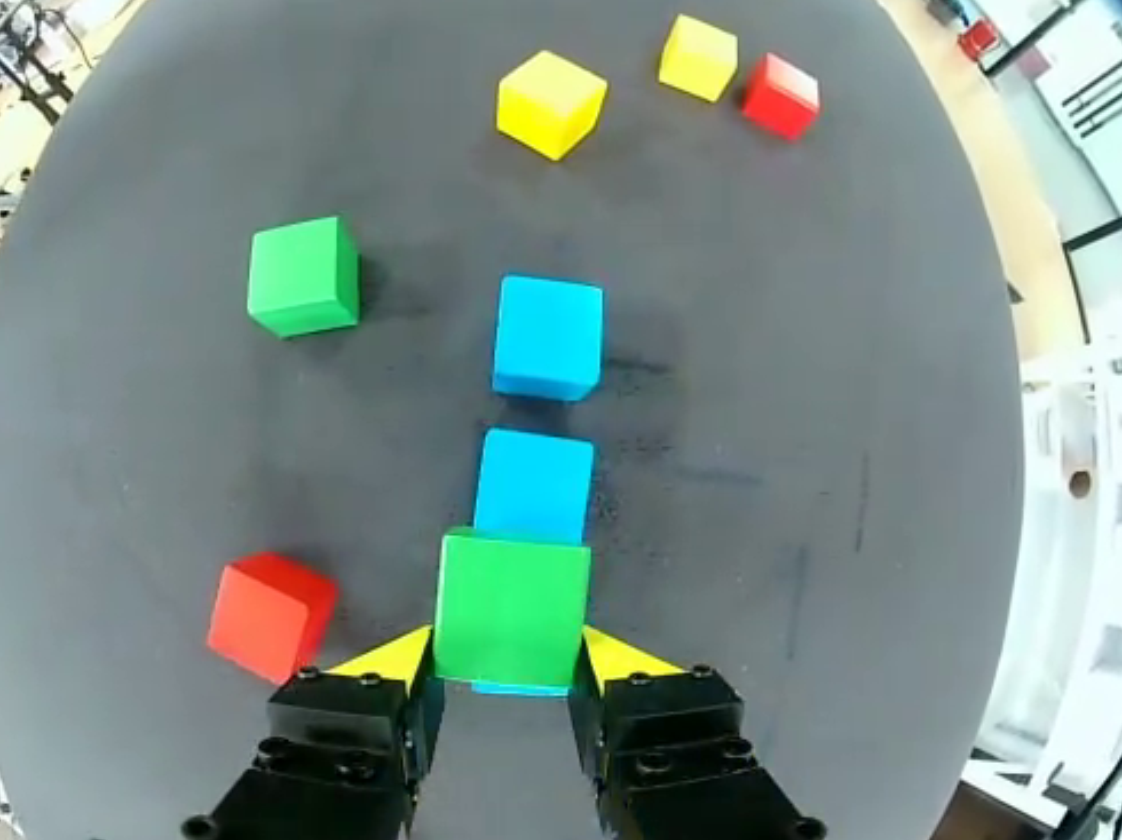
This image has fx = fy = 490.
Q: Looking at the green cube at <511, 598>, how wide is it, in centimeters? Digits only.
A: 2.8
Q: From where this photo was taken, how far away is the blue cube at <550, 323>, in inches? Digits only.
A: 5.1
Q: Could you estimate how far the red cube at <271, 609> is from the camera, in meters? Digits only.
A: 0.120
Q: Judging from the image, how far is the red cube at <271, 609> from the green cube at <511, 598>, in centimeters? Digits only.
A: 7.7
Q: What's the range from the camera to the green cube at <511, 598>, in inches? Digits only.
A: 3.6
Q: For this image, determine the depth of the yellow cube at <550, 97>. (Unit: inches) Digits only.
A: 5.4
